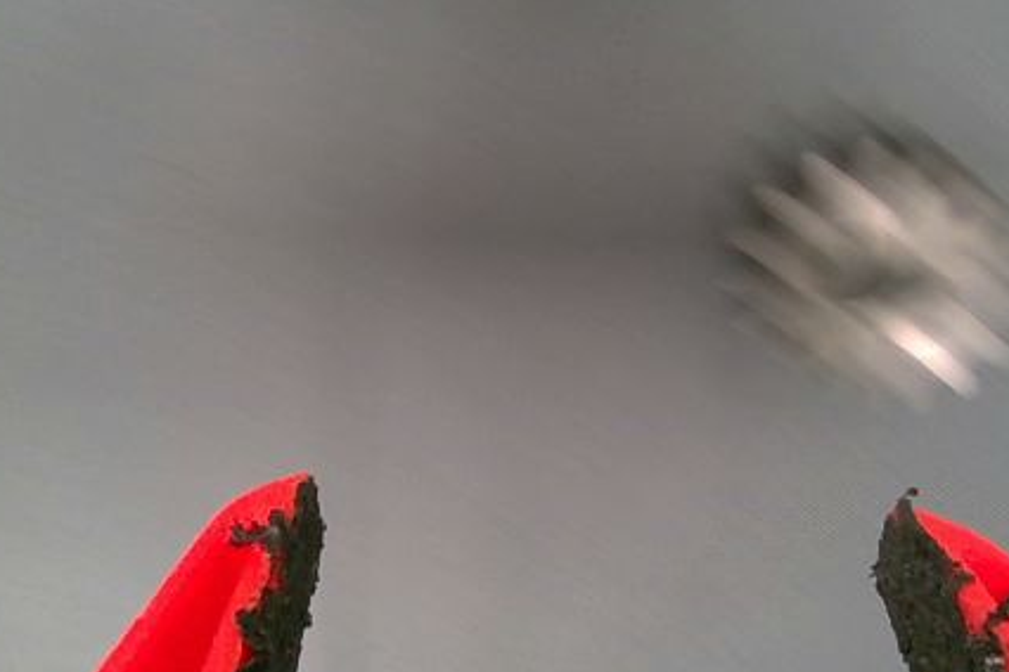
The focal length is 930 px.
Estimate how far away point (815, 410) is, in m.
0.197
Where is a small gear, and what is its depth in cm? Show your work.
Location: (894, 268)
Endpoints: (818, 358), (964, 171)
Size in pixels = sqrt((964 - 818)**2 + (358 - 171)**2) = 237 px
Real size ~ 4.5 cm
Distance = focal length * real size / size in pixels = 930 * 4.5 / 237 = 17.7 cm
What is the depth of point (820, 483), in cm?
20.9
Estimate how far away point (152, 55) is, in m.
0.159
